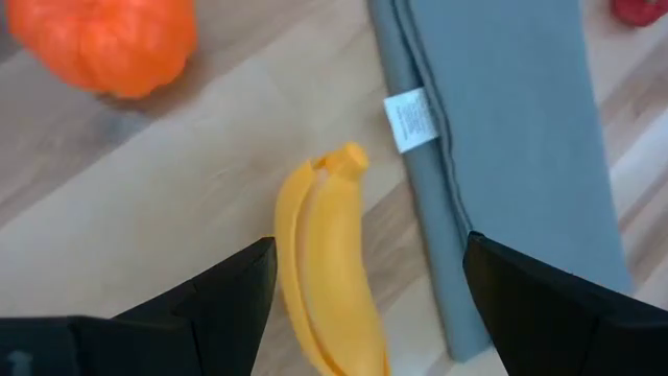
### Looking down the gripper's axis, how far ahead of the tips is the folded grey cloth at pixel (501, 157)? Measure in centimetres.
7.6

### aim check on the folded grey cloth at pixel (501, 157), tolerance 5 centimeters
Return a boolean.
False

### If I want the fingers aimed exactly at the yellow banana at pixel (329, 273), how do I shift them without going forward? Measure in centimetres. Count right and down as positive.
-1.3, +1.5

